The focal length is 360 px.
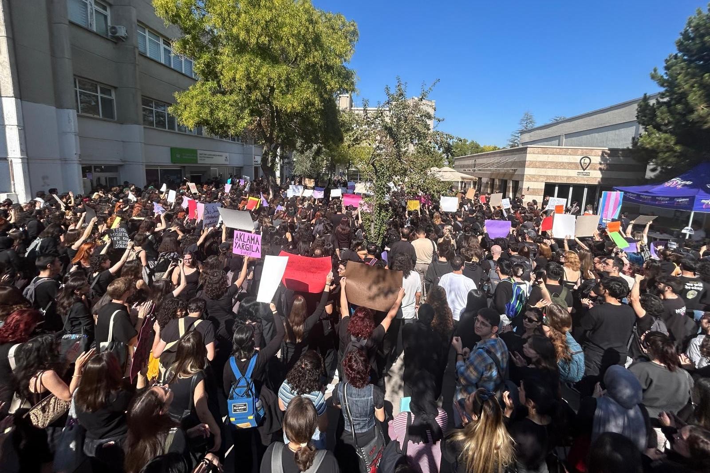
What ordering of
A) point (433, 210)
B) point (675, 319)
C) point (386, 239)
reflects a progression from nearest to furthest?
point (675, 319) < point (386, 239) < point (433, 210)

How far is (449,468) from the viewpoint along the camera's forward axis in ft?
12.1

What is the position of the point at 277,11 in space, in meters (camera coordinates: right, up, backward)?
(-3.74, 10.85, -17.28)

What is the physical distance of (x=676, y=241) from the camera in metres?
10.1

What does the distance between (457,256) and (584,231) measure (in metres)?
5.31

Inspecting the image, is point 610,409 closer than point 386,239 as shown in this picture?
Yes

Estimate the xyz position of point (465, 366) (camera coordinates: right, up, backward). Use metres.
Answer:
(1.04, -1.22, -3.37)

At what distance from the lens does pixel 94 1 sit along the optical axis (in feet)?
64.3

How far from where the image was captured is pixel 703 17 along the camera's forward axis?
15.3 metres

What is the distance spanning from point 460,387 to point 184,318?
2830 millimetres

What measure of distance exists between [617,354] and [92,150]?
24683mm

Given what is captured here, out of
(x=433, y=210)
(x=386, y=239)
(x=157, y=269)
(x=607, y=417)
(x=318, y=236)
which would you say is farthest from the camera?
(x=433, y=210)

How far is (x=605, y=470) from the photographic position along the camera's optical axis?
6.99 feet

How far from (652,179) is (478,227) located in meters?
16.1

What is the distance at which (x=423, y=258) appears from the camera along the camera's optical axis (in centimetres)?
725

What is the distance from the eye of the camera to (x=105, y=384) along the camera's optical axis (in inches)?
101

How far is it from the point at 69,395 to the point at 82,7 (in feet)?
79.2

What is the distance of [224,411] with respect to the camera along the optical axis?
14.8 feet

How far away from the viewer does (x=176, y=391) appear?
9.71ft

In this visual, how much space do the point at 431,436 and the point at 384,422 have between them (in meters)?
1.49

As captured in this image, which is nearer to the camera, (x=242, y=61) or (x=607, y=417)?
(x=607, y=417)

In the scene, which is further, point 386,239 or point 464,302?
point 386,239

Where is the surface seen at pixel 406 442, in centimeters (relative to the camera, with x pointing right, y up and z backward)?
(42, -170, -296)
